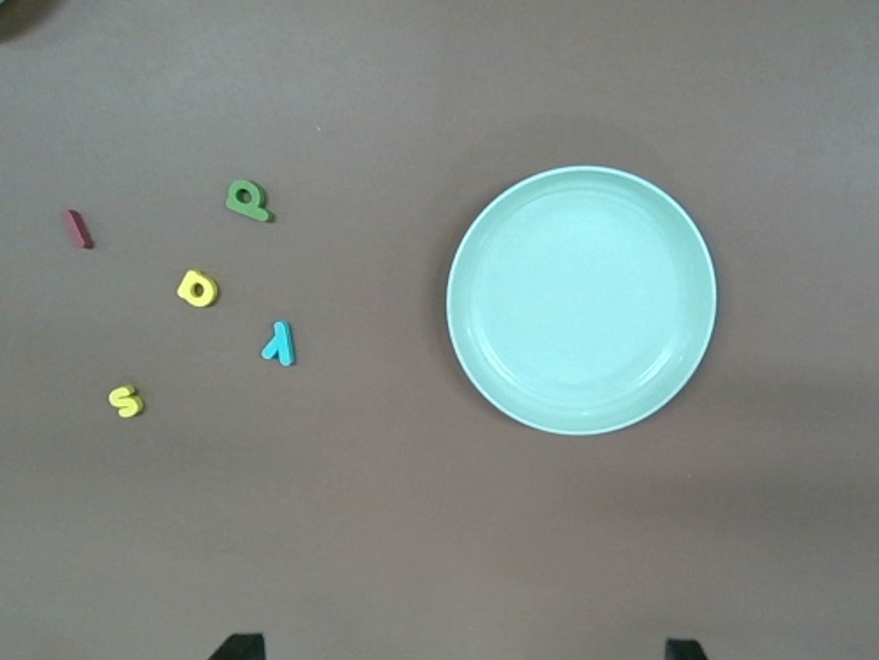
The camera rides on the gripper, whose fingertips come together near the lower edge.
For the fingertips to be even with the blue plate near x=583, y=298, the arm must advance 369 mm.
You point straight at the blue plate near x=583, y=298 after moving 67 mm right and 101 mm up.
